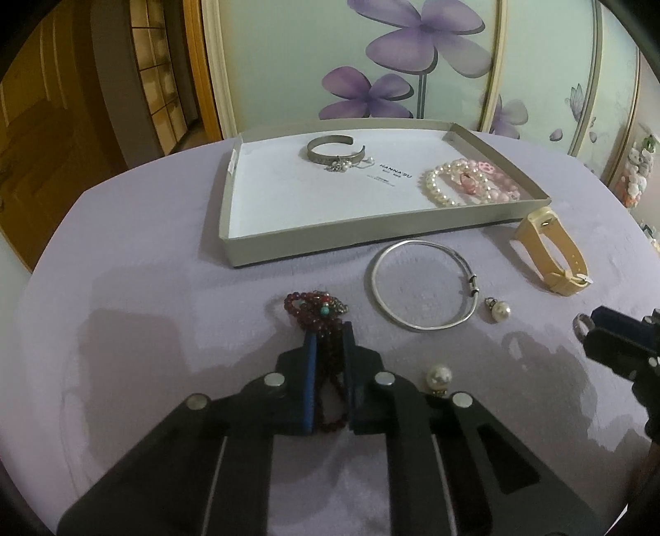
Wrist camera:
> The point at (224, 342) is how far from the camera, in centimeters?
~12.8 centimeters.
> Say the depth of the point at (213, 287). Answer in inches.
~6.0 inches.
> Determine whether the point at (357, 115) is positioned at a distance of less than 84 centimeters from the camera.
Yes.
